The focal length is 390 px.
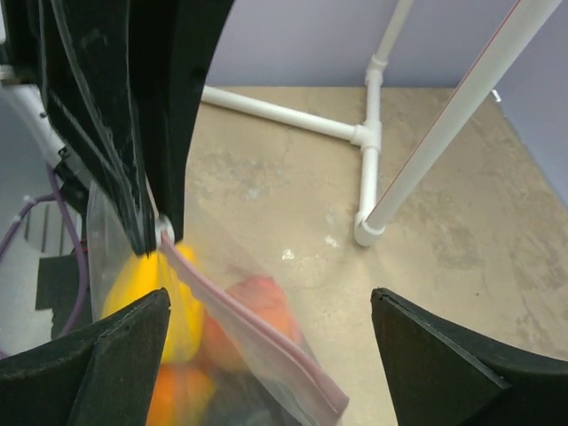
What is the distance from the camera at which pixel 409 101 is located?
0.76m

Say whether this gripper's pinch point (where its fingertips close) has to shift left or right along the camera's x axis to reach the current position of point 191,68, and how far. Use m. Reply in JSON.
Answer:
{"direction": "left", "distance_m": 0.030}

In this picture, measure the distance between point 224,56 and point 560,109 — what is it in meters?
0.62

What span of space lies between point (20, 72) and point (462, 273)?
0.58m

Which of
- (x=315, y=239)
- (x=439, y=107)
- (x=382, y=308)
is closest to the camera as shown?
(x=382, y=308)

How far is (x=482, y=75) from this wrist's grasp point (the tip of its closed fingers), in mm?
277

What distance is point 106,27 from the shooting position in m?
0.12

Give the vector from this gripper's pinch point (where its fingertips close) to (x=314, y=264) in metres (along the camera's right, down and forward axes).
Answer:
(0.047, 0.044, 0.385)

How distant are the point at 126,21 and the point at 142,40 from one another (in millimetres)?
16

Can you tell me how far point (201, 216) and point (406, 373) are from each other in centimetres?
45.5

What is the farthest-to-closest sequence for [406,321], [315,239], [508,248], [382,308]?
[508,248] > [315,239] > [382,308] > [406,321]

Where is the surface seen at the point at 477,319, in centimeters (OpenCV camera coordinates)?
(26.9, 14.9, 53.7)

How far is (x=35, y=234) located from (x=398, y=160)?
1.824 ft

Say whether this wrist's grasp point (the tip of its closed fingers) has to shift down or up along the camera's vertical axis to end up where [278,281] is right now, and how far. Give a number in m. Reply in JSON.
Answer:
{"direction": "down", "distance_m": 0.063}

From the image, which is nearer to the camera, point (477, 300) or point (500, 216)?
point (477, 300)

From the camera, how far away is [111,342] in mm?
91

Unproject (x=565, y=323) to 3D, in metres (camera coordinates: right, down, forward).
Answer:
(0.411, 0.162, 0.563)

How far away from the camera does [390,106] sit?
743 mm

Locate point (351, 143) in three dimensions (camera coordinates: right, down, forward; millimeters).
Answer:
(116, -119, 665)

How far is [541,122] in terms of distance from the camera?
2.455ft

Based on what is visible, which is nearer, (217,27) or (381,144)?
(217,27)

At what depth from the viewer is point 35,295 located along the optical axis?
43.3cm

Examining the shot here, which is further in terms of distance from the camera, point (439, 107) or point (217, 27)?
point (439, 107)

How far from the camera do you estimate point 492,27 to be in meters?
0.74

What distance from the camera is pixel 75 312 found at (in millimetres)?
428

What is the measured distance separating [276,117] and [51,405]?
2.005 feet

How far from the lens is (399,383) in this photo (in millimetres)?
115
